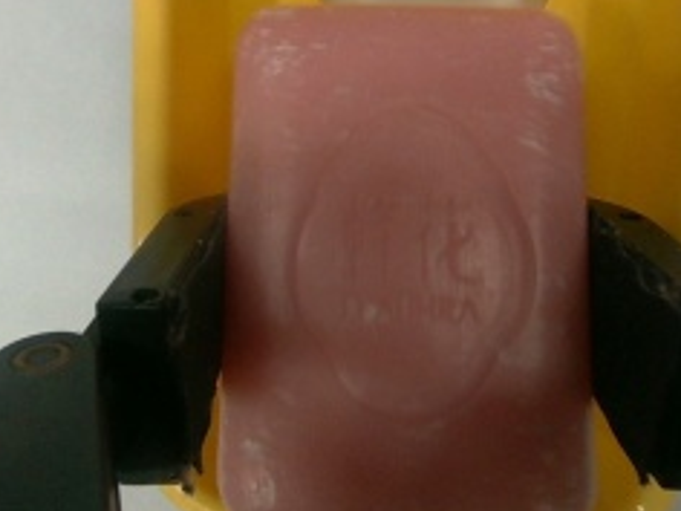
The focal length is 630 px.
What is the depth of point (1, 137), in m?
0.143
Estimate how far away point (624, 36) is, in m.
0.108
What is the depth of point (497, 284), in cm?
7.8
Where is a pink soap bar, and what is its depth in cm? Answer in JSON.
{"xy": [411, 272], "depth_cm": 7.9}
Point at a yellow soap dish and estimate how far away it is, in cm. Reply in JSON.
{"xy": [644, 44], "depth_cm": 10.4}
